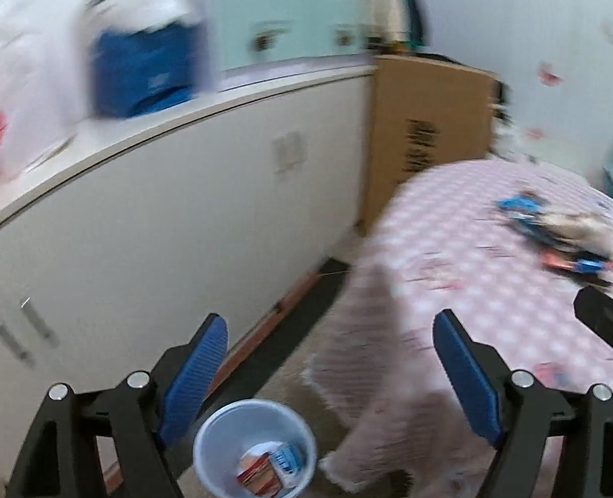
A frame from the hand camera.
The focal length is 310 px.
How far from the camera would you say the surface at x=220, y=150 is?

About 24.7 in.

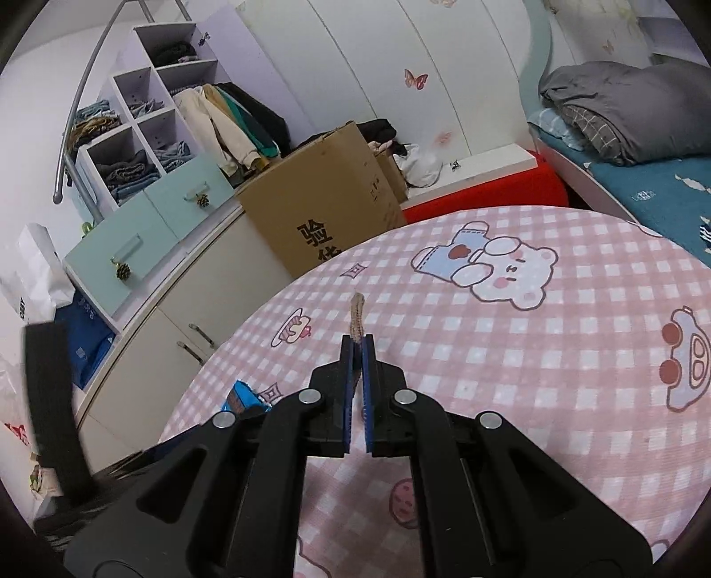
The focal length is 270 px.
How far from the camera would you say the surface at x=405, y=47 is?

About 38.6 in.

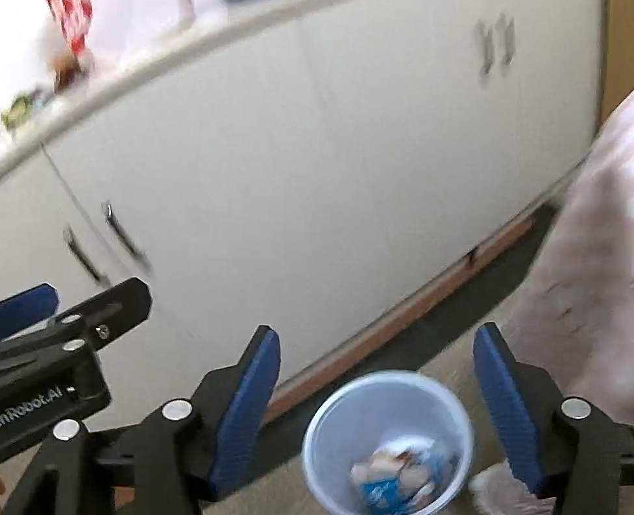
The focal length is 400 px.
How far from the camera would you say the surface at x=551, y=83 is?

About 30.6 in.

